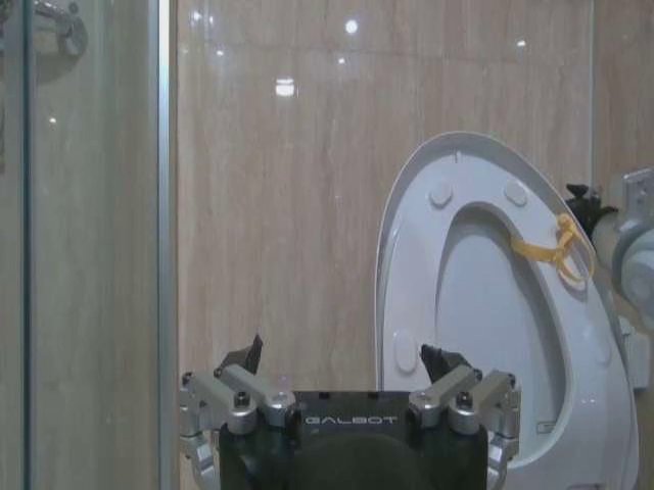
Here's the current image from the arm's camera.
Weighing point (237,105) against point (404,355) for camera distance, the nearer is point (404,355).
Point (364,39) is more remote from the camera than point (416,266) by 28.7 cm.
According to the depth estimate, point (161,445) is 73.2 cm from the camera.
